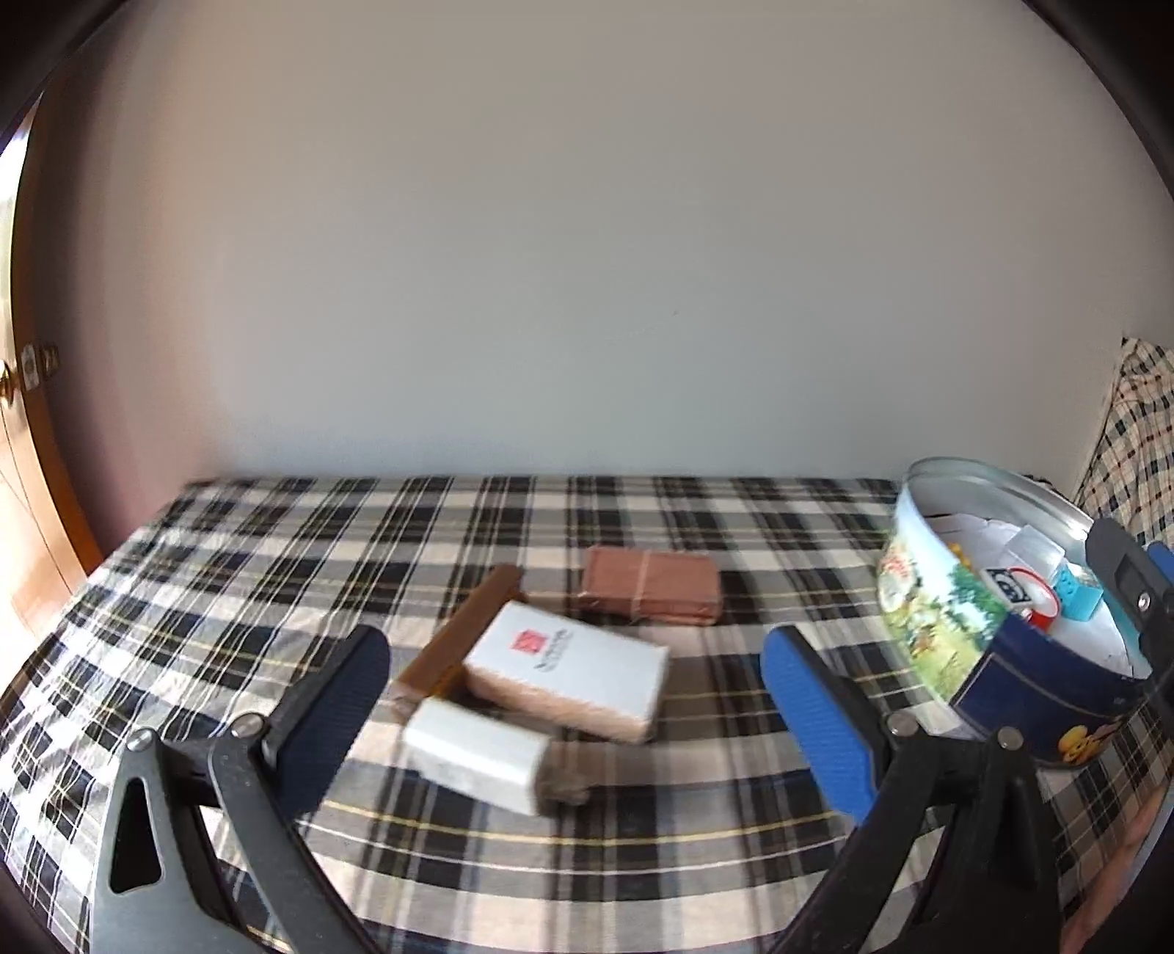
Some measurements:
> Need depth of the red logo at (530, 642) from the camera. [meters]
Somewhere near 0.178m.
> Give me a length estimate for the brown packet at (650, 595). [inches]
It measures roughly 2.9in.
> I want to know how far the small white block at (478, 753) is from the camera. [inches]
The camera is 4.8in from the small white block at (478, 753).
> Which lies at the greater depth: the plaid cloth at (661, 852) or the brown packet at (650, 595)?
The brown packet is farther.
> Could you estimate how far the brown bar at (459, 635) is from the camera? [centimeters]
About 18.2cm.
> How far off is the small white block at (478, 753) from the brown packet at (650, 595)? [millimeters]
124mm or so.
